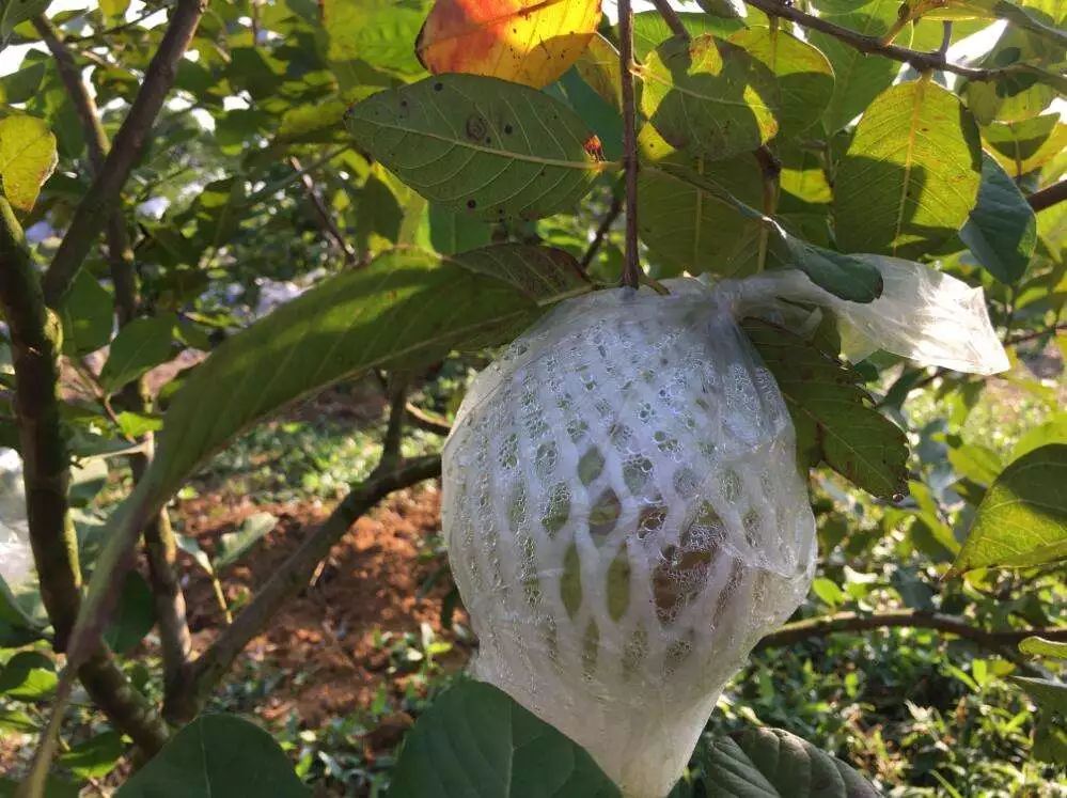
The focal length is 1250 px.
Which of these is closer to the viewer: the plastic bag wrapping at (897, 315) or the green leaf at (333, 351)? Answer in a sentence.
Comparing how far the plastic bag wrapping at (897, 315) and the green leaf at (333, 351) are from the camera, the nearer is the green leaf.

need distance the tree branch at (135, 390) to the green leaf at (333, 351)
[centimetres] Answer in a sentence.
The distance separating the tree branch at (135, 390) and the green leaf at (333, 351) is roughly 36.1 centimetres.

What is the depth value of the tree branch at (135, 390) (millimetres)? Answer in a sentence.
The depth of the tree branch at (135, 390) is 611 millimetres.

